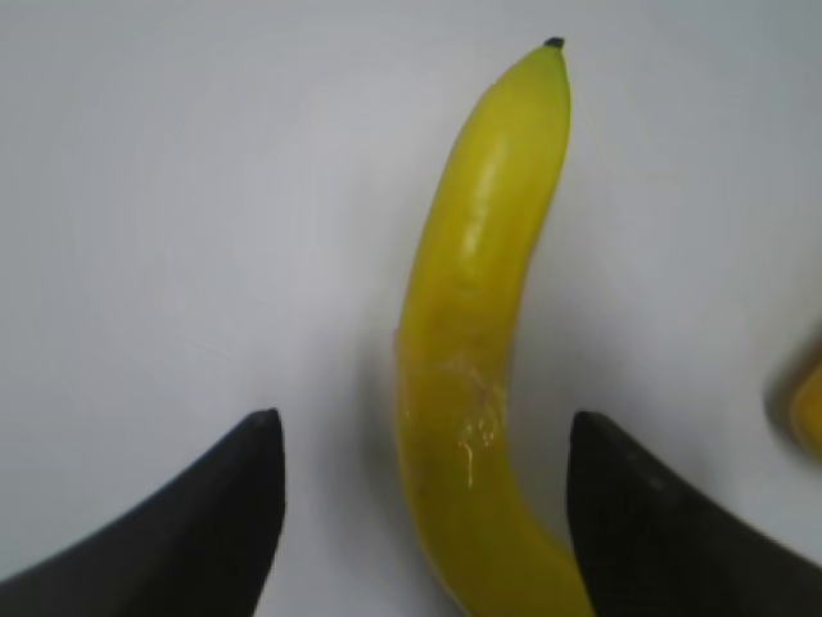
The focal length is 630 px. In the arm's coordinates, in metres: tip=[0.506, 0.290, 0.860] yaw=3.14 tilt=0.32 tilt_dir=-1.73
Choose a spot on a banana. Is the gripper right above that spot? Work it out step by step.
Banana: at (492, 555)
Spot straight below the gripper: (414, 421)
Error right in the image ~ 0.019 m
Error up in the image ~ -0.034 m
Image right, in the arm's axes = (cos(yaw), sin(yaw)) = (cos(3.14), sin(3.14)) = (-1.000, 0.002)
Image up, in the arm's axes = (-sin(yaw), cos(yaw)) = (-0.002, -1.000)
Move = error right * image right + error up * image up = 0.019 * (-1.000, 0.002) + (-0.034) * (-0.002, -1.000) = (-0.019, 0.034) m
Target = tip + move = (0.506, 0.290) + (-0.019, 0.034) = (0.487, 0.324) m
Length of the move = sqrt((-0.019)**2 + 0.034**2) = 0.039 m
Lined up (within 0.02 m)? 0.039 >= 0.02, so no
